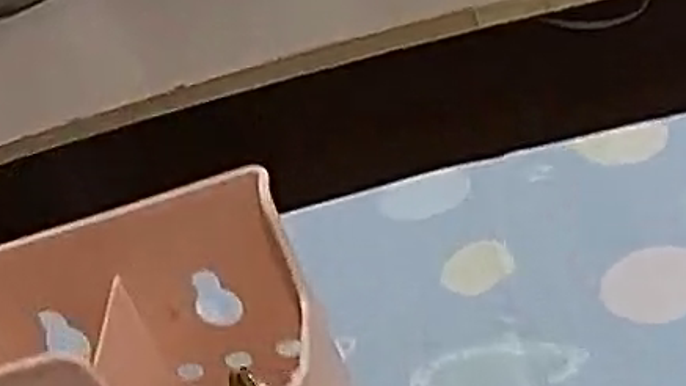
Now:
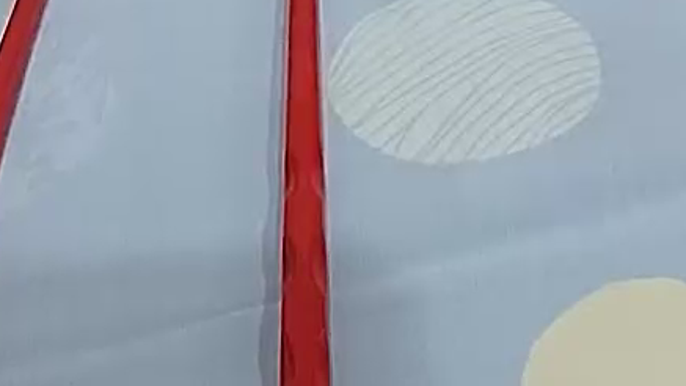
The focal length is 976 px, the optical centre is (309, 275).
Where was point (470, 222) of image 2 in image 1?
out of view
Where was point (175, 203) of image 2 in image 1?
out of view
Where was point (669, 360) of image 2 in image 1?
out of view
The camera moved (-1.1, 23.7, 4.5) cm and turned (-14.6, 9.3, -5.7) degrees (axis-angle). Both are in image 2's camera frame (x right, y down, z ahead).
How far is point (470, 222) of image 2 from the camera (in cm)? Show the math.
Same point in image 1: out of view, so can't triangulate
Estimated depth ≈ 15.2 cm
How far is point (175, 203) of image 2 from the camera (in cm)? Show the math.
Same point in image 1: out of view, so can't triangulate
Estimated depth ≈ 16.4 cm
